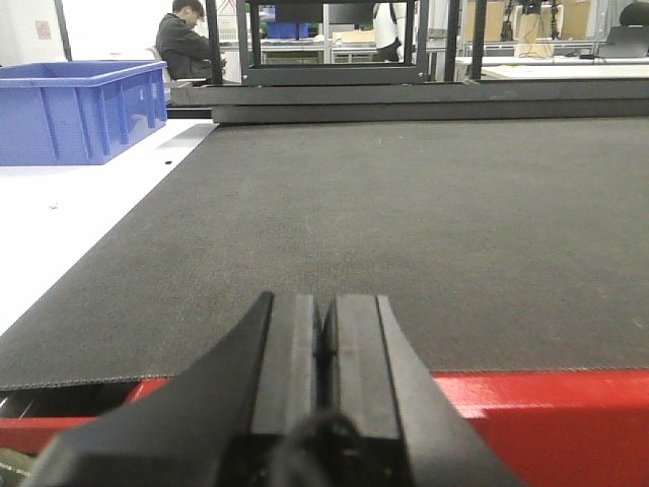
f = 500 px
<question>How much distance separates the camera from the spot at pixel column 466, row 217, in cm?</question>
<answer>55.9 cm</answer>
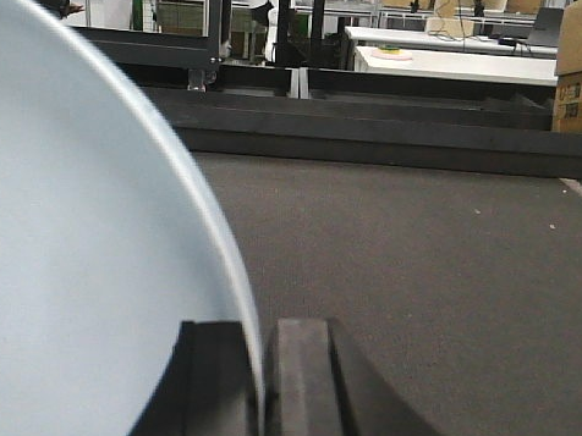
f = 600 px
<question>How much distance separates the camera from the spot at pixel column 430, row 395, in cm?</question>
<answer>51.2 cm</answer>
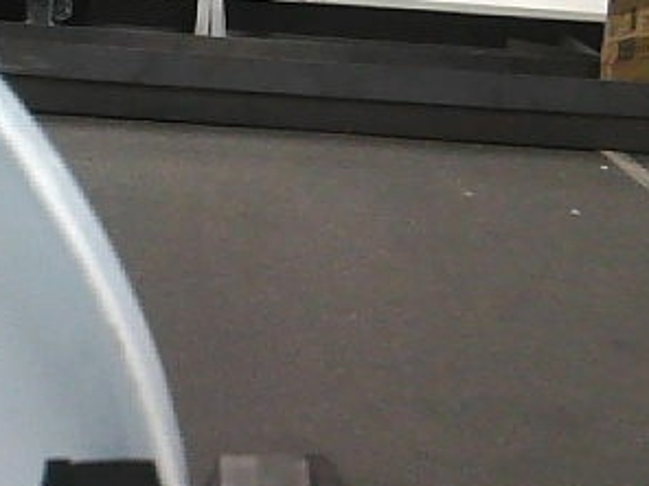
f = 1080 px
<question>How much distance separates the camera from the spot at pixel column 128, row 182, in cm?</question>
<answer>99.0 cm</answer>
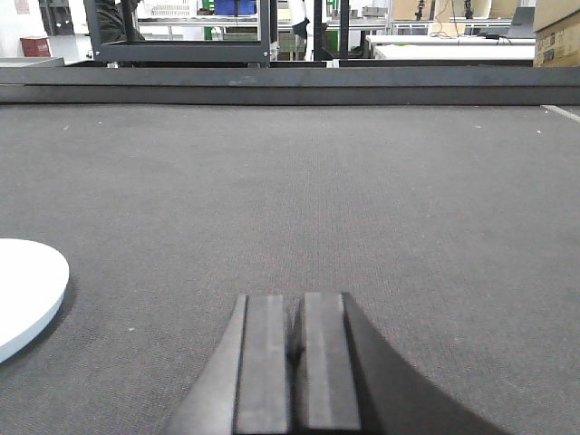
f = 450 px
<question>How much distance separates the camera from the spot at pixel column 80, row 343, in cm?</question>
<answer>30.3 cm</answer>
